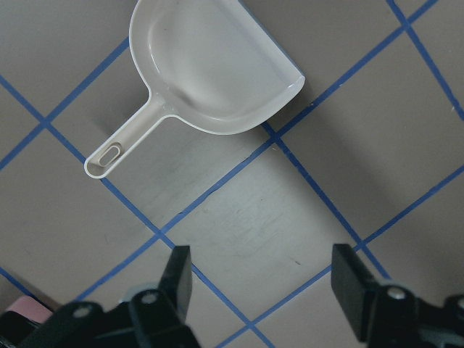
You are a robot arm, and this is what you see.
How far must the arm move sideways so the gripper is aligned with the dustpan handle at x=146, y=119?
13.4 cm to the left, roughly.

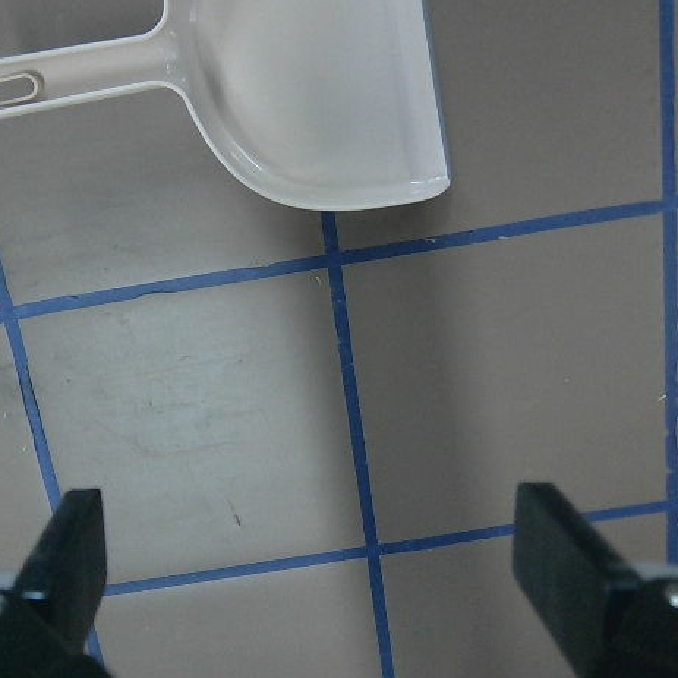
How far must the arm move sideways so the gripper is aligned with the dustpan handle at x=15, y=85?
15.2 cm to the left, roughly.

